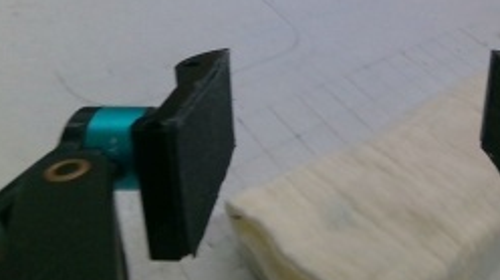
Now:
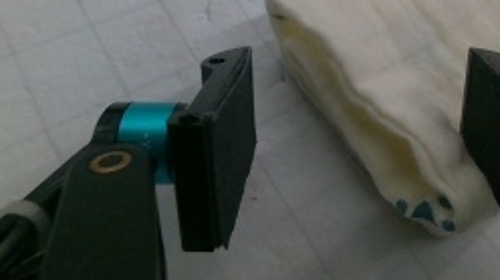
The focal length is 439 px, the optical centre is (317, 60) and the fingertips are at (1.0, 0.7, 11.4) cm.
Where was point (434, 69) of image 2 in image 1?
[350, 228]
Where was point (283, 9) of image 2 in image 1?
[239, 211]
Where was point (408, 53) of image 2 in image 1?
[330, 221]
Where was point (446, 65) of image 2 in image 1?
[358, 224]
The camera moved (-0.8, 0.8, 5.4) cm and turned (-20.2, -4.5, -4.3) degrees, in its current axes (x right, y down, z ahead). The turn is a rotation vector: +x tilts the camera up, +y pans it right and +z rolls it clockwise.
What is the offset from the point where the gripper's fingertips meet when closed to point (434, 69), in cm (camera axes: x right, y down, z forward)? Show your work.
Match in image 1: (350, 228)
Lens distortion: small
With the camera's turn undone = (350, 228) rotated by (20.2, 4.5, 4.3) degrees = (376, 69)
Disparity in x = 376 − 434 = -58 px
Pixels from centre = 376 − 317 = 59 px
Depth = (focal length × move right − pixels from centre × move ahead) ÷ disparity = (439 × (-0.8) − 59 × 5.4) ÷ (-58) = (-351.2 − 318.6) ÷ (-58) = -669.8 ÷ (-58) = 11.5 cm
Right of the camera = (x − centre x) × depth ÷ focal length = (434 − 317) × 11.5 ÷ 439 = 3.1 cm
Down from the camera = (y − centre y) × depth ÷ focal length = (69 − 60) × 11.5 ÷ 439 = 0.2 cm
Offset = (right, down, depth) − fingertips = (3.1, 0.2, 11.5) − (1.0, 0.7, 11.4) = (2.1, -0.5, 0.1) cm
If I closed now, would that point be between the fingertips? maybe
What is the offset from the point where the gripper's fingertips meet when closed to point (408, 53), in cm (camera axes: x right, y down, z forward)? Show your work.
Match in image 1: (330, 221)
Lens distortion: small
With the camera's turn undone = (330, 221) rotated by (20.2, 4.5, 4.3) degrees = (357, 62)
Disparity in x = 357 − 408 = -51 px
Pixels from centre = 357 − 317 = 40 px
Depth = (focal length × move right − pixels from centre × move ahead) ÷ disparity = (439 × (-0.8) − 40 × 5.4) ÷ (-51) = (-351.2 − 216) ÷ (-51) = -567.2 ÷ (-51) = 11.1 cm
Right of the camera = (x − centre x) × depth ÷ focal length = (408 − 317) × 11.1 ÷ 439 = 2.3 cm
Down from the camera = (y − centre y) × depth ÷ focal length = (53 − 60) × 11.1 ÷ 439 = -0.2 cm
Offset = (right, down, depth) − fingertips = (2.3, -0.2, 11.1) − (1.0, 0.7, 11.4) = (1.3, -0.9, -0.3) cm
If I closed now, would that point be between the fingertips? yes
